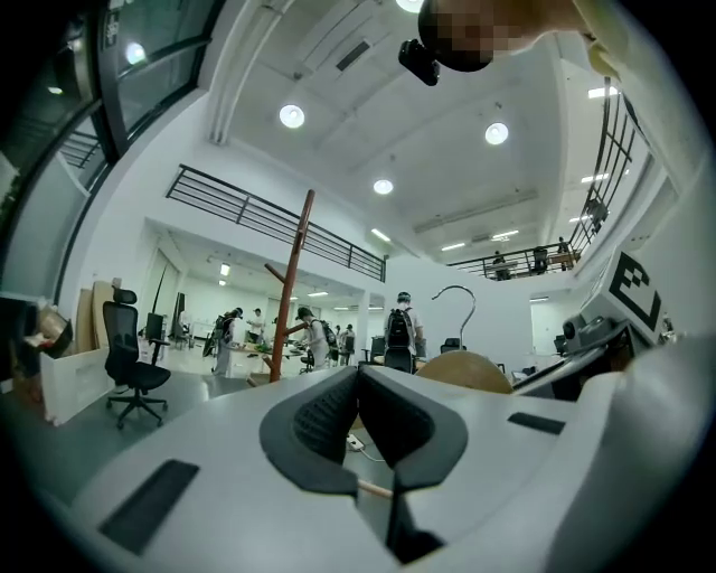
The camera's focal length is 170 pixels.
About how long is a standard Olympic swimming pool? A standard Olympic swimming pool is 50 metres long.
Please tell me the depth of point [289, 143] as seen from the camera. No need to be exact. Roughly 11 ft from the viewpoint.
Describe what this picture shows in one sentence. A fisheye view past a gripper's black fingers shows a large, bright white indoor space with people standing and working in the background and railings on an upper level.
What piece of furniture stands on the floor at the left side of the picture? A black office chair
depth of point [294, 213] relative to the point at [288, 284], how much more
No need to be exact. It's 12 ft deeper.
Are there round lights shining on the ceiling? Yes, there are.
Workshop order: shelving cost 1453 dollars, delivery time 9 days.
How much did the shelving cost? The shelving cost 1453 dollars.
